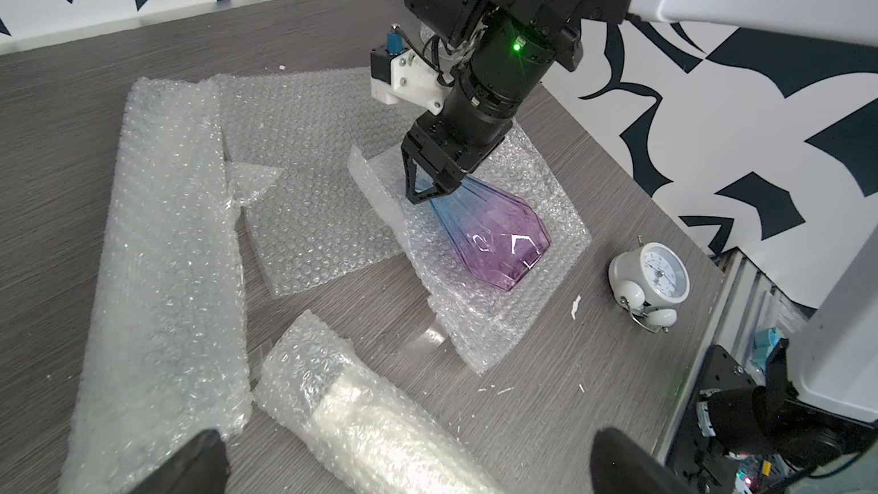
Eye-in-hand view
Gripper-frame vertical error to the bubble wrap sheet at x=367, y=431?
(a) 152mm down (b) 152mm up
(a) 152mm down
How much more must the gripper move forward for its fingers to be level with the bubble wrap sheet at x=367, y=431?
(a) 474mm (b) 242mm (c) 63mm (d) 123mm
(d) 123mm
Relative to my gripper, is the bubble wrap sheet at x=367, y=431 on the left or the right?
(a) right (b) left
(b) left
